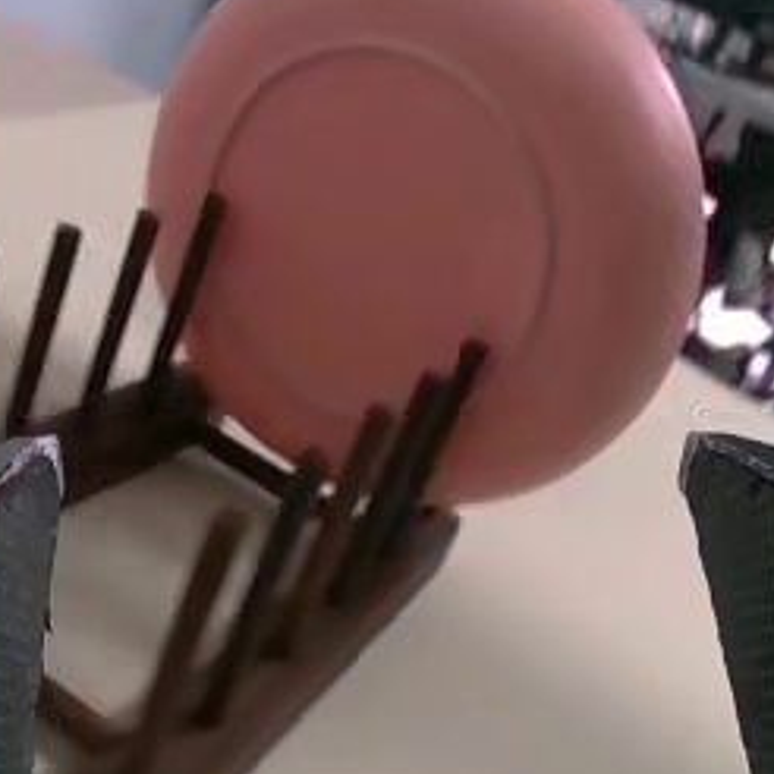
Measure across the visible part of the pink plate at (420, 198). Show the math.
Actual span: about 17.5 cm
Endpoints: (163, 123), (697, 279)
Span in pixels = sqrt((697 - 163)^2 + (279 - 123)^2) = 556 px
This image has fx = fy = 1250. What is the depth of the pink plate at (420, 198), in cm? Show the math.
Depth = focal length * actual span / span in pixels = 1250 * 17.5 / 556 = 39.3 cm
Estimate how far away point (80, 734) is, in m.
0.293
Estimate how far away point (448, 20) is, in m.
0.355
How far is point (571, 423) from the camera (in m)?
0.368
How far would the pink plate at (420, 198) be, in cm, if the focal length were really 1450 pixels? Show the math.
Depth = focal length * actual span / span in pixels = 1450 * 17.5 / 556 = 45.6 cm
